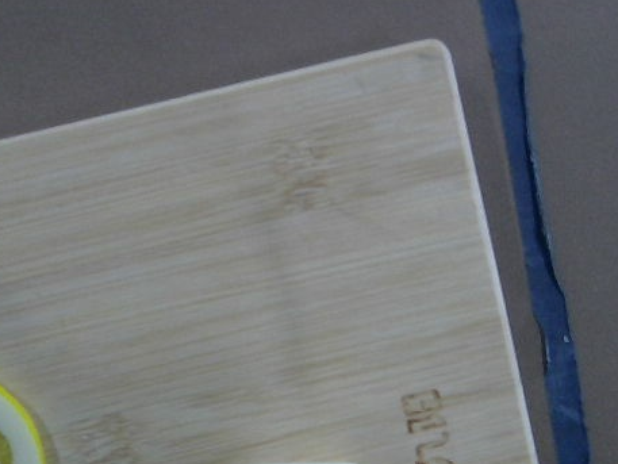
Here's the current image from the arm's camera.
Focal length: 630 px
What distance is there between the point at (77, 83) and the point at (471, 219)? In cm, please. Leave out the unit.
10.8
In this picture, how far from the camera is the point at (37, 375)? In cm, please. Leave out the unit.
15.5
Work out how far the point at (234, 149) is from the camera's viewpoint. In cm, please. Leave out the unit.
15.9
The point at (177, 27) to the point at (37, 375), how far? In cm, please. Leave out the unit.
9.7
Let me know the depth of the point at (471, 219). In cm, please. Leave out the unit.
16.3
